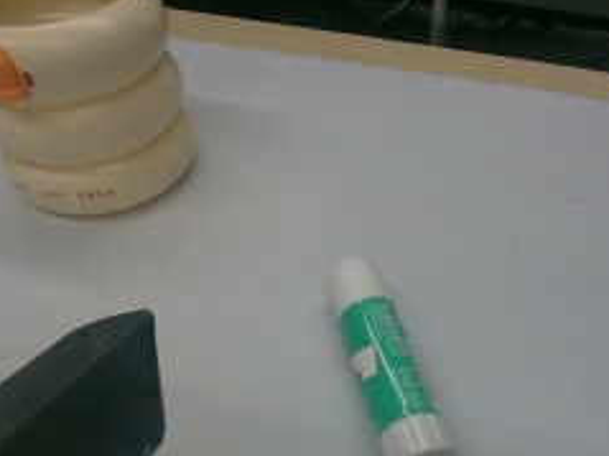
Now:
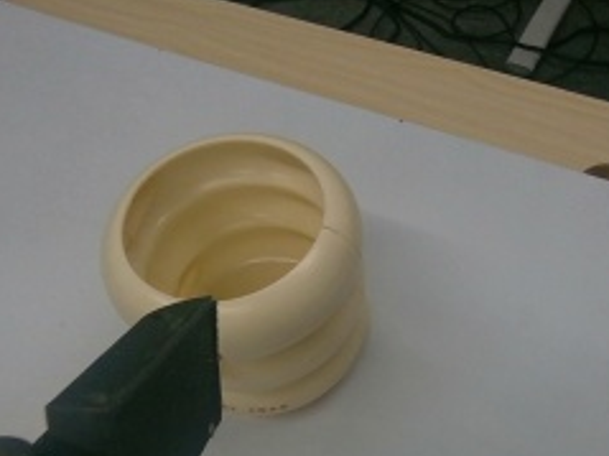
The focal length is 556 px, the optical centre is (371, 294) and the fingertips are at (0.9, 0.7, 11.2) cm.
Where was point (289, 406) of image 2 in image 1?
[114, 197]
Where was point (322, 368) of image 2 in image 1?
[148, 147]
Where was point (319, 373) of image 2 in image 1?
[147, 153]
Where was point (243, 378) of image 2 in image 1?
[63, 131]
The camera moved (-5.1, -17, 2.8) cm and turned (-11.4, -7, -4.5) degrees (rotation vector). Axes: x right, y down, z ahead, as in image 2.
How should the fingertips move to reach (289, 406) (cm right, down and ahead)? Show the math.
In image 1: (114, 197)
Lens distortion: small
With the camera's turn undone = (114, 197) rotated by (11.4, 7, 4.5) degrees = (193, 67)
Shift in y = 67 - 406 = -339 px
Pixels from centre = 67 - 294 = -227 px
Depth = (focal length · move down - pixels from centre · move ahead) / shift = (556 · (-17) - (-227) · 2.8) / (-339) = (-9452 - (-635.6)) / (-339) = -8816.4 / (-339) = 26.0 cm
Right of the camera = (x - centre x) · depth / focal length = (289 - 371) · 26.0 / 556 = -3.8 cm
Down from the camera = (y - centre y) · depth / focal length = (406 - 294) · 26.0 / 556 = 5.2 cm
From the fingertips = (right, down, depth) - fingertips = (-3.8, 5.2, 26.0) - (0.9, 0.7, 11.2) = (-4.7, 4.5, 14.8) cm
If I closed now, would that point be between the fingertips? no
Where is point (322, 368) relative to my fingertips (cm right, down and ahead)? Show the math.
In image 1: (148, 147)
Lens distortion: small
With the camera's turn undone = (148, 147) rotated by (11.4, 7, 4.5) degrees = (226, 14)
Shift in y = 14 - 368 = -354 px
Pixels from centre = 14 - 294 = -280 px
Depth = (focal length · move down - pixels from centre · move ahead) / shift = (556 · (-17) - (-280) · 2.8) / (-354) = (-9452 - (-784)) / (-354) = -8668 / (-354) = 24.5 cm
Right of the camera = (x - centre x) · depth / focal length = (322 - 371) · 24.5 / 556 = -2.2 cm
Down from the camera = (y - centre y) · depth / focal length = (368 - 294) · 24.5 / 556 = 3.3 cm
From the fingertips = (right, down, depth) - fingertips = (-2.2, 3.3, 24.5) - (0.9, 0.7, 11.2) = (-3.1, 2.6, 13.3) cm
If I closed now, would that point be between the fingertips? no
